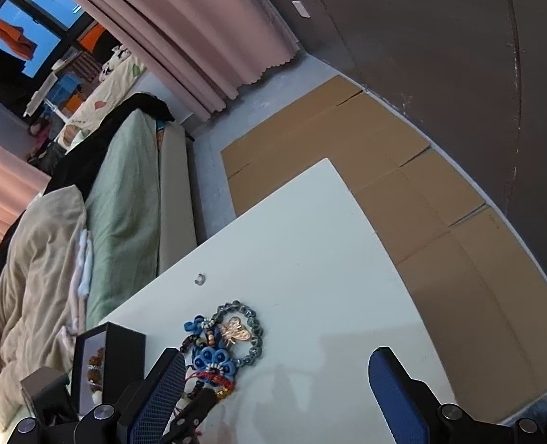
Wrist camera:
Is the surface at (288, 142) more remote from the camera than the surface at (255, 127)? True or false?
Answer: False.
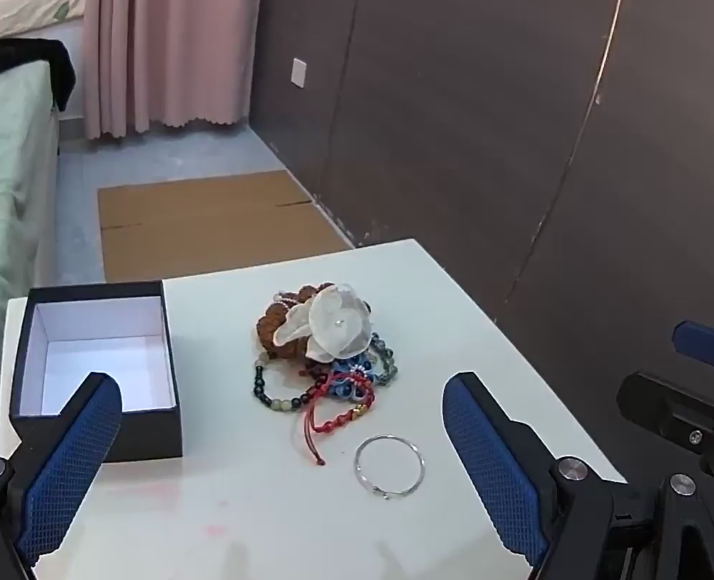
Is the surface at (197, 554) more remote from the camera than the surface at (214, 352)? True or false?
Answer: False.
